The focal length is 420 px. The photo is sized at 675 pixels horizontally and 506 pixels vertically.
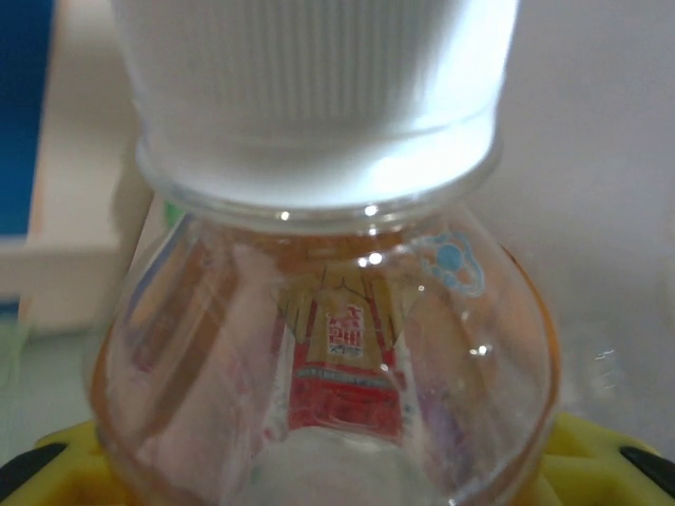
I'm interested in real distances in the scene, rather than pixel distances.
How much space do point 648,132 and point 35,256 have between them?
0.67 meters

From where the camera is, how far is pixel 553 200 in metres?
0.22

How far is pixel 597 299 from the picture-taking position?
21.0cm

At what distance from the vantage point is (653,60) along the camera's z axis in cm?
18.7

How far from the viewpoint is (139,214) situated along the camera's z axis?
610mm

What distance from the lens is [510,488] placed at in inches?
2.33

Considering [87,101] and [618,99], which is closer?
[618,99]

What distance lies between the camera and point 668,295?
190 mm

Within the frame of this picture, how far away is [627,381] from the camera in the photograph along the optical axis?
0.20 meters

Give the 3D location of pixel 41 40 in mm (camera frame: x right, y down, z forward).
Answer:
(-274, -198, 383)

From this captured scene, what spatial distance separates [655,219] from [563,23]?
10.9 centimetres

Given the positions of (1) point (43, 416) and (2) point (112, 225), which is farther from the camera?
(2) point (112, 225)

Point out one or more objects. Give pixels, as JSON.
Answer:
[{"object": "orange-tinted pill bottle", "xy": [328, 369]}]

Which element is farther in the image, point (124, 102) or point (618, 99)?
point (124, 102)

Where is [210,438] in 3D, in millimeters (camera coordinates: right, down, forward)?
(-22, 33, 73)

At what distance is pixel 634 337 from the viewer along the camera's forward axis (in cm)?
20.0

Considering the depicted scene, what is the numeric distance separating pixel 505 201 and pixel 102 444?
0.23 metres

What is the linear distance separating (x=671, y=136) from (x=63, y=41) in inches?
19.09
